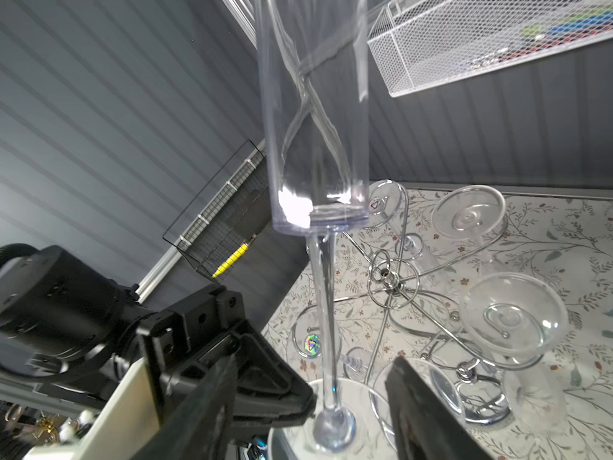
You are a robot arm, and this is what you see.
Input: what's the gap in depth from point (x=410, y=56) to point (x=62, y=56)
Measure in centimeters. Round it.
Output: Around 15 cm
Input: Along the viewing direction, how far away is point (x=389, y=82)? Measure in centimeters. Round it.
Output: Around 48 cm
Input: Could you estimate how far point (x=24, y=40) is from the camera? Measure in centimeters. Round it.
Output: Around 53 cm
Input: Give the depth of point (x=86, y=174) relative to the camera. Measure in centimeters. Round it.
Output: Around 62 cm
